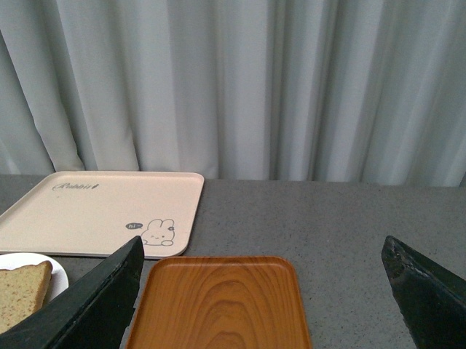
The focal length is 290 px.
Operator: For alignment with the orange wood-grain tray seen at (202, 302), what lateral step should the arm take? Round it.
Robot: 0.05 meters to the left.
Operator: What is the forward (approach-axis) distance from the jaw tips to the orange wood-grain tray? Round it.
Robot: Approximately 0.18 meters.
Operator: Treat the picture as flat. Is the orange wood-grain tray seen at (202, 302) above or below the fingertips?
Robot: Below.
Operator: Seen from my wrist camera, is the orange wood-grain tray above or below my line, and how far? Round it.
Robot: 0.28 meters down.
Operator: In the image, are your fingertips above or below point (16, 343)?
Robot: Above.
